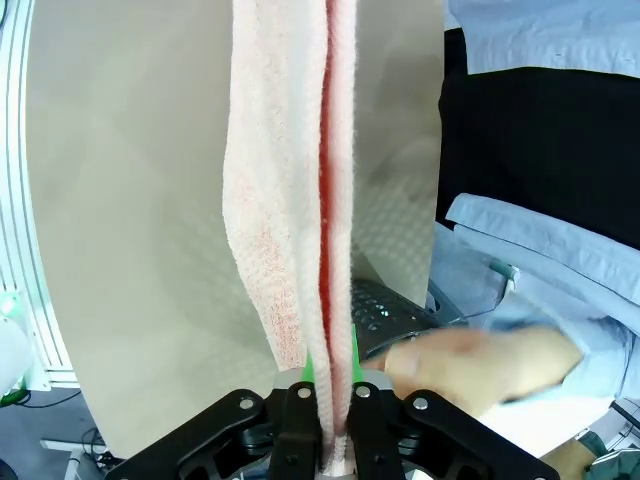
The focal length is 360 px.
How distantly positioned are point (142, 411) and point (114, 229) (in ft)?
1.030

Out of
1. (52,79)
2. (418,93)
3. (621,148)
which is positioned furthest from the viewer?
(418,93)

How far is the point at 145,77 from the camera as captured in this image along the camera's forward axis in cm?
38.1

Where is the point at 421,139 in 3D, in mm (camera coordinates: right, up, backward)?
(147, 157, -504)

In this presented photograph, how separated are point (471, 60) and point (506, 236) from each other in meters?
0.252

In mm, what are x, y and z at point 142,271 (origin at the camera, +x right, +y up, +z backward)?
(-244, -34, -452)

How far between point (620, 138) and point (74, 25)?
0.656 m

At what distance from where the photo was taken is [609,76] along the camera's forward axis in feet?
0.861

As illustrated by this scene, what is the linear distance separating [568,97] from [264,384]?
59.2cm

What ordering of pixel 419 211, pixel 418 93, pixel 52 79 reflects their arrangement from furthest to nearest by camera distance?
pixel 419 211 > pixel 418 93 > pixel 52 79

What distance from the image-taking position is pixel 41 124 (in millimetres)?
354

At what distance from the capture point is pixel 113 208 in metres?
0.417

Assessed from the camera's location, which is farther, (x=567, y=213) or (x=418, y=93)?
(x=418, y=93)

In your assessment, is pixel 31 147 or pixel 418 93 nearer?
pixel 31 147

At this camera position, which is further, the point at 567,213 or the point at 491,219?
the point at 491,219

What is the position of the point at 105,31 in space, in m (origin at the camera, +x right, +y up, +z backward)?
(-0.275, 0.273, -0.344)

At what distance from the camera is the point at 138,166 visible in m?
0.412

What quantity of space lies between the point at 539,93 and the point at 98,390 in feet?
2.506

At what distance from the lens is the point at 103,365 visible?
0.472m

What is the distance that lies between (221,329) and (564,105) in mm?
541

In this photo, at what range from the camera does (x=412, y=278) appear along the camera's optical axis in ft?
1.878

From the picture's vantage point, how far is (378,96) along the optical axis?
1.536 ft

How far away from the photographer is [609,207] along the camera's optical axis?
0.298 metres
